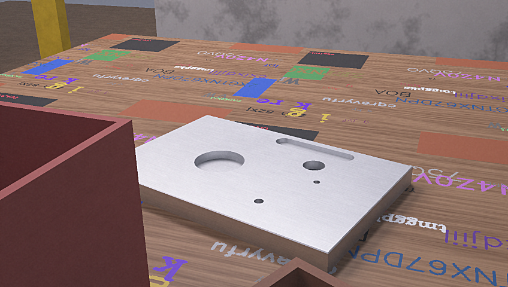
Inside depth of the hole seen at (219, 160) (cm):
0.6
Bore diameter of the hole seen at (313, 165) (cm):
1.4
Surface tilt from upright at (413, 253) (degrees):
90
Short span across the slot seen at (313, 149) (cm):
1.2
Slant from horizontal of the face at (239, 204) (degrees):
0
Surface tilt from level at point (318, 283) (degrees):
90
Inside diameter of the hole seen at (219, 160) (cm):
3.3
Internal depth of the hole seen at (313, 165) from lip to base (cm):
0.6
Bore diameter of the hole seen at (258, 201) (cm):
0.6
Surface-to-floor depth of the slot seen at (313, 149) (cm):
0.3
